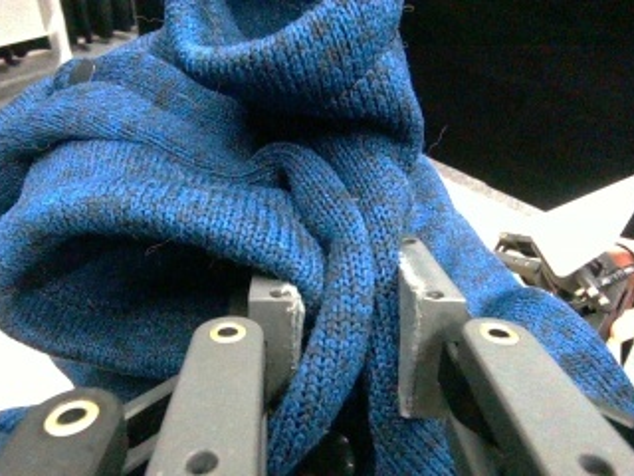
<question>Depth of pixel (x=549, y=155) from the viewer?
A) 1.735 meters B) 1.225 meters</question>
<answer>B</answer>
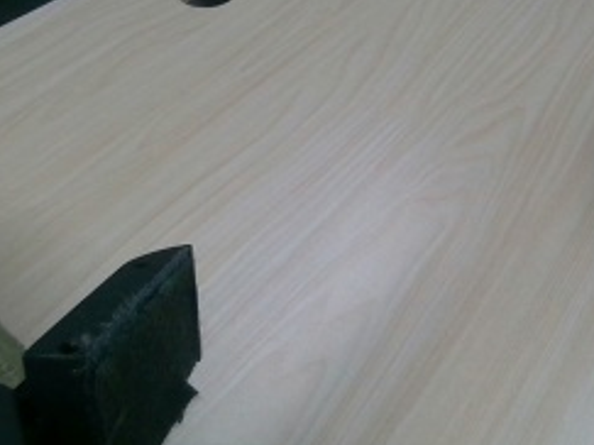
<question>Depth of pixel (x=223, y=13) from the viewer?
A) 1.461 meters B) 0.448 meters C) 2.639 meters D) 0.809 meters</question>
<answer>B</answer>
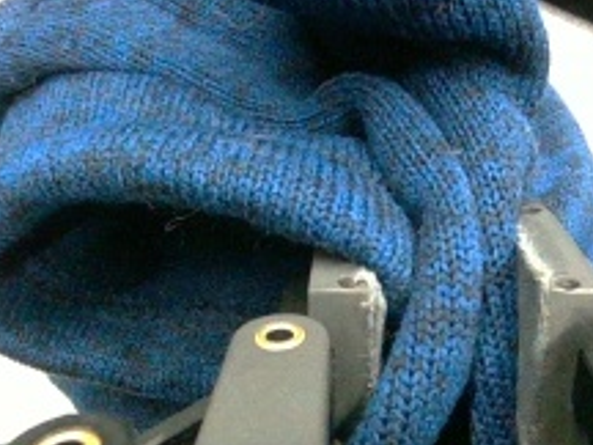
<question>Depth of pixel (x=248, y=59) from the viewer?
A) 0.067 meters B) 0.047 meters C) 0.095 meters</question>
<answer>C</answer>
